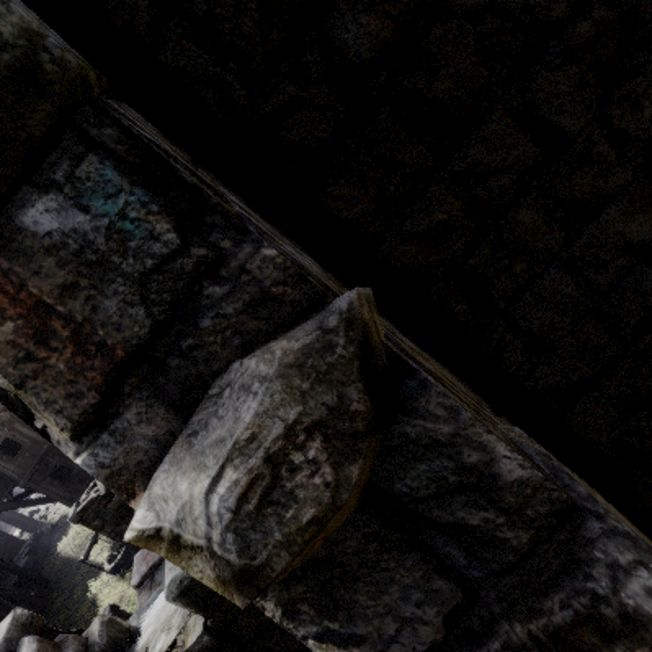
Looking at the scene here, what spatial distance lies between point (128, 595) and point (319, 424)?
2184cm

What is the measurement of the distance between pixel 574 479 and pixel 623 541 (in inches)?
8.7

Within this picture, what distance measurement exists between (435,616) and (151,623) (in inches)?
144

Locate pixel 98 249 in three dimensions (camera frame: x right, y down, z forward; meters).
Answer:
(-0.54, -0.18, 1.20)

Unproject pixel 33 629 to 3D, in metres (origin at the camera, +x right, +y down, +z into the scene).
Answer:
(-2.54, 2.64, 4.28)

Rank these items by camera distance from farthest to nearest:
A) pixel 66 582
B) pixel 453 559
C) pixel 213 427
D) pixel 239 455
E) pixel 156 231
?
pixel 66 582 → pixel 453 559 → pixel 156 231 → pixel 213 427 → pixel 239 455

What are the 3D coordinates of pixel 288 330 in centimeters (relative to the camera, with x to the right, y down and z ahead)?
(-9, 1, 117)

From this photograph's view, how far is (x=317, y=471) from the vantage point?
1.03 meters

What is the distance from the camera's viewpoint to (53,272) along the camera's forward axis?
1.20 m

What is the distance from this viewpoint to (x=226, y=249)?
1.20 meters

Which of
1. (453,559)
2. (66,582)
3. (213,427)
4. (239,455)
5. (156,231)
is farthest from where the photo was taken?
(66,582)

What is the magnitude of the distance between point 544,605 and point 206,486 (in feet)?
2.85

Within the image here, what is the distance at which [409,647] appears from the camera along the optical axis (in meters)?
1.33

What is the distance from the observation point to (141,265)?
1204 mm

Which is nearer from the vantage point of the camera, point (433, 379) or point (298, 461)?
point (298, 461)

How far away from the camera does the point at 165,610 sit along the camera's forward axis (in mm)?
4016

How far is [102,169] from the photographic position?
118 centimetres

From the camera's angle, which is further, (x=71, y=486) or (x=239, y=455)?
(x=71, y=486)

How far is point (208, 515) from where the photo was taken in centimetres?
101

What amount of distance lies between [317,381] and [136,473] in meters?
0.54

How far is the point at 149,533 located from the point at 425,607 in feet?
2.33

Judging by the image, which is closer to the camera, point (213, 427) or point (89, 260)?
point (213, 427)

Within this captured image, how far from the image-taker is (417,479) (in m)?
1.27
